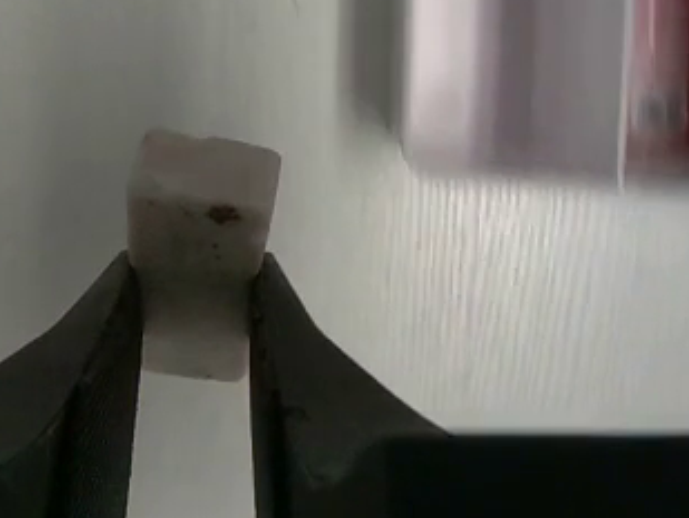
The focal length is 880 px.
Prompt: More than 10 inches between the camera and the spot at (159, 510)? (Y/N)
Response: Y

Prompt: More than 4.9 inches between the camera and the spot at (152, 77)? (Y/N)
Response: Y

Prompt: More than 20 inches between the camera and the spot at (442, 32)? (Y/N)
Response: N

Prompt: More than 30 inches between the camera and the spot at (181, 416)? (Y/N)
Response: N

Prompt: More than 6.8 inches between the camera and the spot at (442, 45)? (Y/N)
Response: Y

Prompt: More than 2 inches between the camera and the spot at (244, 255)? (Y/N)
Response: Y

